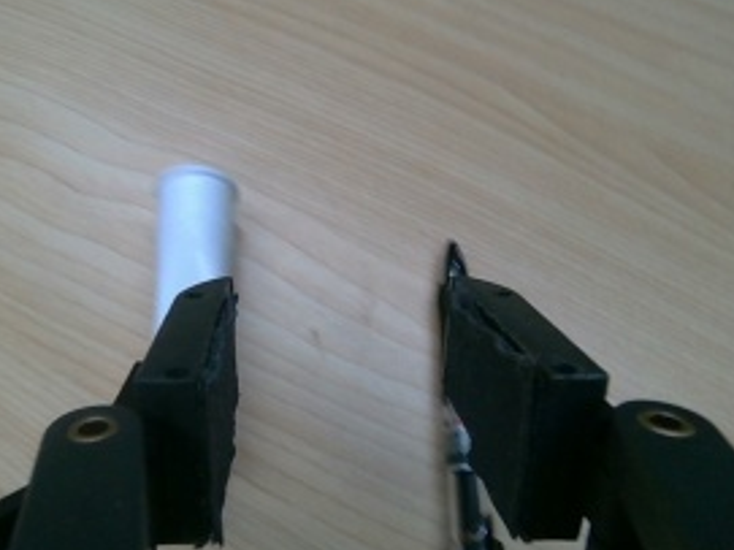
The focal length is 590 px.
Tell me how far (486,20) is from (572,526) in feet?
0.776

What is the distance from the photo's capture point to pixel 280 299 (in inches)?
7.35

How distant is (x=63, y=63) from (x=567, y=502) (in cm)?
22.9

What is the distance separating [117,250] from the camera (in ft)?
0.604

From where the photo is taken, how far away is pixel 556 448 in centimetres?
7.6

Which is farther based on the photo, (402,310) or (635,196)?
(635,196)

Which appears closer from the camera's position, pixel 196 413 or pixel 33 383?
pixel 196 413

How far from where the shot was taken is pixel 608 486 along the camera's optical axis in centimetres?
7.3

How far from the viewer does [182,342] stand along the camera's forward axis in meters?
0.079

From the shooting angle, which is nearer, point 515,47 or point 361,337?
point 361,337

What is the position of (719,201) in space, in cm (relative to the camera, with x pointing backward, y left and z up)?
(-23.6, -12.9, 2.7)

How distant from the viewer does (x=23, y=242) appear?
0.589ft

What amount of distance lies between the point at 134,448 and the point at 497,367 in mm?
49

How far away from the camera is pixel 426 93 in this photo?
0.239 meters

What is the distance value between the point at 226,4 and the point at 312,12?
0.122 ft

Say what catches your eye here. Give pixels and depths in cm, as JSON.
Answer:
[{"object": "white tube", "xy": [196, 228], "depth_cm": 16.8}]

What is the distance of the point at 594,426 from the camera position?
0.248 ft

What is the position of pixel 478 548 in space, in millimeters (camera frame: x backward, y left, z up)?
(-156, -28, -71)
